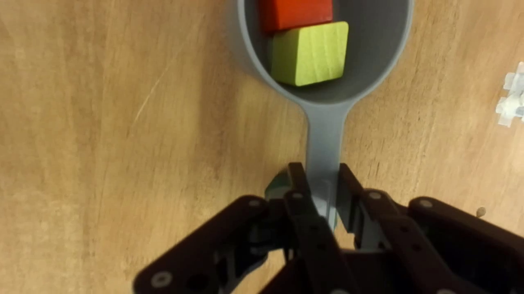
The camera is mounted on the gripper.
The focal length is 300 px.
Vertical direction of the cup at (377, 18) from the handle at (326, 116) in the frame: up
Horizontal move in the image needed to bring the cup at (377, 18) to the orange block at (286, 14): left.
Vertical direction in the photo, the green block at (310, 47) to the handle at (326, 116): down.
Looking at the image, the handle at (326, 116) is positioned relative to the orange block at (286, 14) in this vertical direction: down.
